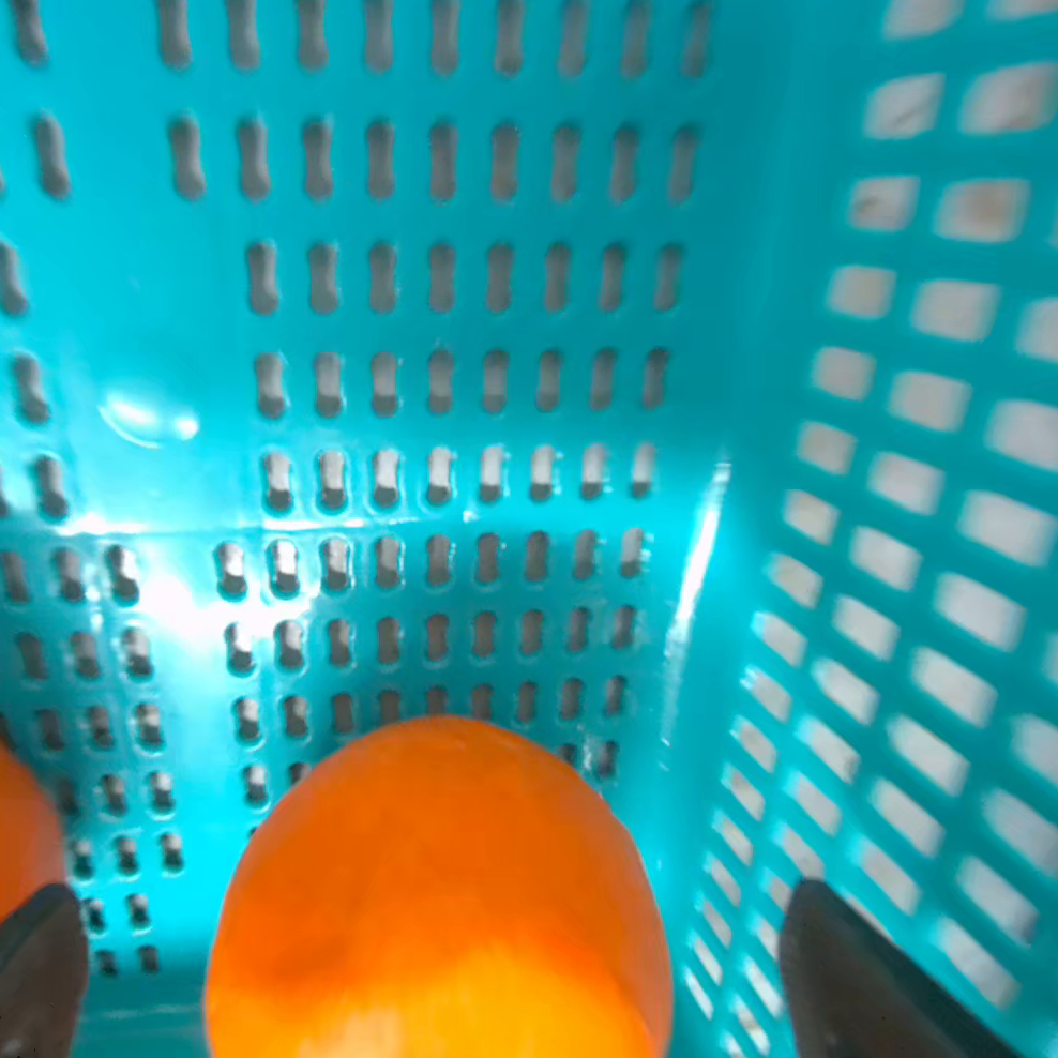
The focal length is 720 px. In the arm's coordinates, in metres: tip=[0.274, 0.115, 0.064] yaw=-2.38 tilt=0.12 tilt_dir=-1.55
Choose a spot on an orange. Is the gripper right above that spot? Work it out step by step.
Orange: pixel (438, 977)
Going straight down, the gripper lands at: (435, 888)
Offset right in the image ≈ 0.000 m
Offset up in the image ≈ -0.007 m
Image right, in the arm's axes = (cos(yaw), sin(yaw)) = (cos(-2.38), sin(-2.38)) = (-0.724, -0.690)
Image up, in the arm's axes = (-sin(yaw), cos(yaw)) = (0.690, -0.724)
Move = offset right * image right + offset up * image up = 0.000 * (-0.724, -0.690) + (-0.007) * (0.690, -0.724) = (-0.005, 0.005) m
Target = tip + move = (0.274, 0.115) + (-0.005, 0.005) = (0.269, 0.120) m
Distance to move = sqrt((-0.005)^2 + 0.005^2) = 0.007 m
Lined up (within 0.02 m)? 0.007 < 0.02, so yes
